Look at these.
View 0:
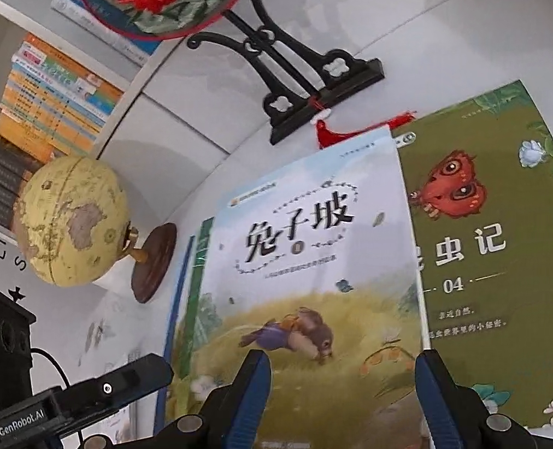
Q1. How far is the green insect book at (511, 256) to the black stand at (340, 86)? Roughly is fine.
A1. 270 mm

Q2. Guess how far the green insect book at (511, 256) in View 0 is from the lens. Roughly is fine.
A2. 140 mm

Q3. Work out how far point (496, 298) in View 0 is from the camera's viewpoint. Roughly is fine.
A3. 137 mm

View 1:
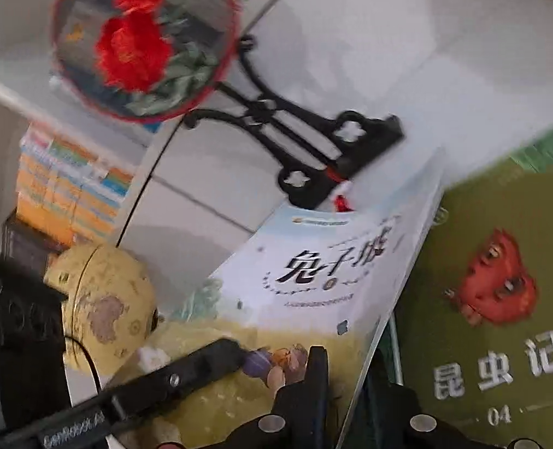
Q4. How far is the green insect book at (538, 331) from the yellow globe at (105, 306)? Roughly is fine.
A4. 430 mm

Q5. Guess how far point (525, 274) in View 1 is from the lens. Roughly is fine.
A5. 124 mm

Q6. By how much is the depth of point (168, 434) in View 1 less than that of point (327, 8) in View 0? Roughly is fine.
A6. 216 mm

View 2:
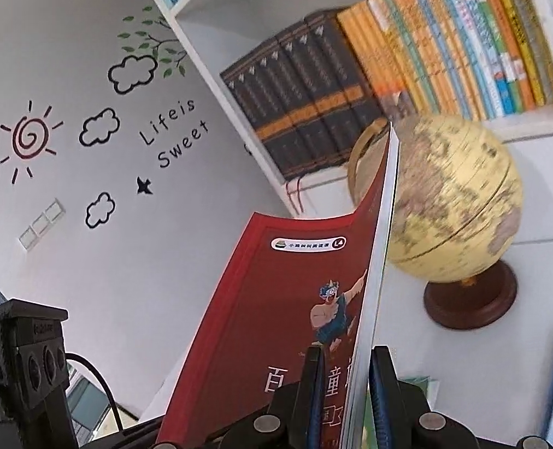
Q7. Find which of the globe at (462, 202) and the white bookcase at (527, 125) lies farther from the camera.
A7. The white bookcase

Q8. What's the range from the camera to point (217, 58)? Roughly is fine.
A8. 547 mm

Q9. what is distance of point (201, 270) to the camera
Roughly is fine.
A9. 1737 mm

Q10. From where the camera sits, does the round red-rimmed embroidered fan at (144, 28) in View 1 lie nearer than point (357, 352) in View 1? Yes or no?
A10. No

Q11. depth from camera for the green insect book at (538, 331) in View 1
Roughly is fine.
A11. 106 mm

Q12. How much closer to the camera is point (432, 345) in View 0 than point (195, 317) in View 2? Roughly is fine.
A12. 1515 mm

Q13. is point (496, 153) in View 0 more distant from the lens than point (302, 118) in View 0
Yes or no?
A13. No

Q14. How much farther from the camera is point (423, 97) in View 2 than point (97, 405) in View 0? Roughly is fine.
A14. 281 mm

